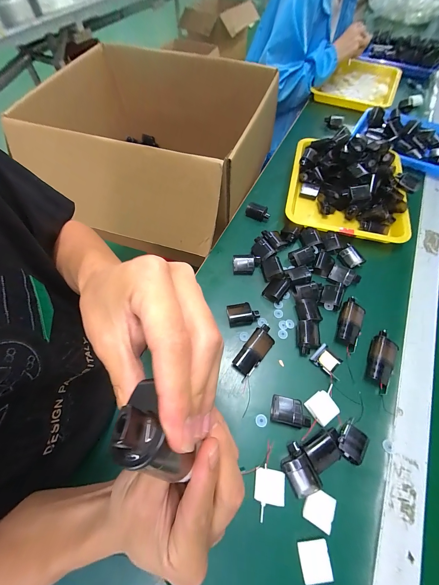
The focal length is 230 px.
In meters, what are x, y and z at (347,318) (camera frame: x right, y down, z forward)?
(0.226, 0.046, 0.403)

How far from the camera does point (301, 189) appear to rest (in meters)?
0.586

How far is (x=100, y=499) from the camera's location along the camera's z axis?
0.185 metres

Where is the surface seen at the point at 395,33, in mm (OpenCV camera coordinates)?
(826, -1215, 1074)

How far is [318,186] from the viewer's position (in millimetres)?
578

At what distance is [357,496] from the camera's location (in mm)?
304

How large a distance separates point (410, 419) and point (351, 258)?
28.9 cm

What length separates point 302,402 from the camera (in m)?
0.352

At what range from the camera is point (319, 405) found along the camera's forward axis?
1.124ft

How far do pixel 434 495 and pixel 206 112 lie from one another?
111.8 cm

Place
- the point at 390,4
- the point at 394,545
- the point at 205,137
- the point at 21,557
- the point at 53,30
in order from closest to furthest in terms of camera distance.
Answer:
1. the point at 21,557
2. the point at 394,545
3. the point at 205,137
4. the point at 390,4
5. the point at 53,30

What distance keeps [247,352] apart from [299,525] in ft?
0.725

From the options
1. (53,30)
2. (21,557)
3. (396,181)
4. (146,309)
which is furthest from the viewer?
(53,30)

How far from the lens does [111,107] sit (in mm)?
811

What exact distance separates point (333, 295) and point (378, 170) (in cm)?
35.2

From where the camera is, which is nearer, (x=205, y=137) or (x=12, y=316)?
(x=12, y=316)

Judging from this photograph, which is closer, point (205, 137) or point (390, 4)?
point (205, 137)

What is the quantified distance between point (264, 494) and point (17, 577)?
247 mm

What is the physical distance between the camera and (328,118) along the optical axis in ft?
2.452

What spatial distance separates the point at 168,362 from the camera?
0.333ft

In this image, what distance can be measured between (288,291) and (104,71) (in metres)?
0.916

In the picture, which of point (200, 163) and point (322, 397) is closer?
point (322, 397)

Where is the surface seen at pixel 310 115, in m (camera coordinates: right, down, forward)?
(0.335, -0.656, 0.847)
